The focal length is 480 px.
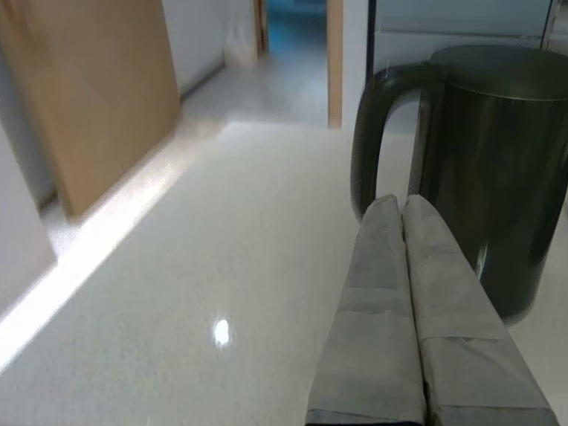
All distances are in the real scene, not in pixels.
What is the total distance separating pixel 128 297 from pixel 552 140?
0.406 m

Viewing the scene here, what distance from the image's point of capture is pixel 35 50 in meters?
2.001

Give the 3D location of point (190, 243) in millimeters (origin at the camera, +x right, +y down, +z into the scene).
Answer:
(-102, 35, 567)

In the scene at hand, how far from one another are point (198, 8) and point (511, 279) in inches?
164.42

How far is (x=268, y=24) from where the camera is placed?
5.327 meters

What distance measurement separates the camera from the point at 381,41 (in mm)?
1850

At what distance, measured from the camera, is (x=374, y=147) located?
0.364m

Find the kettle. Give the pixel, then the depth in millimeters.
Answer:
(504, 164), 333 millimeters

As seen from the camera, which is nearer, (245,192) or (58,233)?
(245,192)

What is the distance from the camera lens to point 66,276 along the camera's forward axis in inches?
78.65

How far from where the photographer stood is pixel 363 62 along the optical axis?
195.9 centimetres

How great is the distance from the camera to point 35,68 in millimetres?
2009

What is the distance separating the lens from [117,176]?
262.8 cm

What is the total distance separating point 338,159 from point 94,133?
6.404ft

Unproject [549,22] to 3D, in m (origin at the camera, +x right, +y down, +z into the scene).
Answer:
(0.940, -0.678, 1.621)

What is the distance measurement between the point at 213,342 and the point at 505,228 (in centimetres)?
26.9

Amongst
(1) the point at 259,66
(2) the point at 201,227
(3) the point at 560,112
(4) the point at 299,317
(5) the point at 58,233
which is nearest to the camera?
(3) the point at 560,112

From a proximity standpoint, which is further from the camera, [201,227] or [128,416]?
[201,227]
